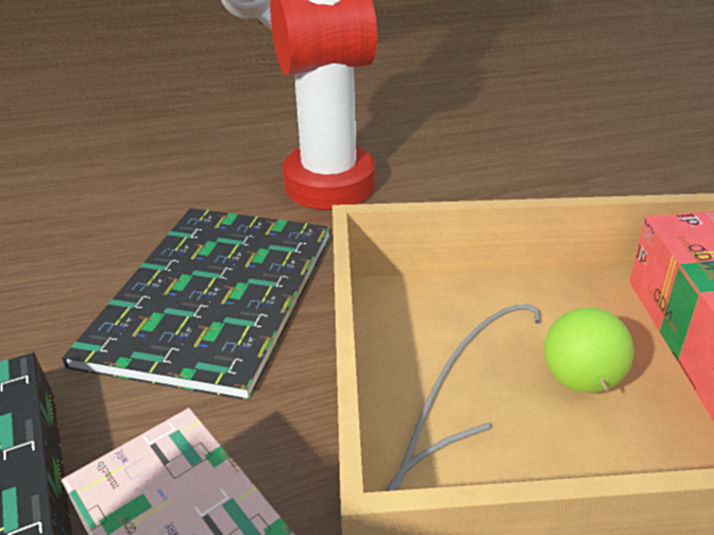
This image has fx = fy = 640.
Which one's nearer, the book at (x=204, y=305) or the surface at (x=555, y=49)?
book at (x=204, y=305)
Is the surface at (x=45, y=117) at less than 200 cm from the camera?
yes
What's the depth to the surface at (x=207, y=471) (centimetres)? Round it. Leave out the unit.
36
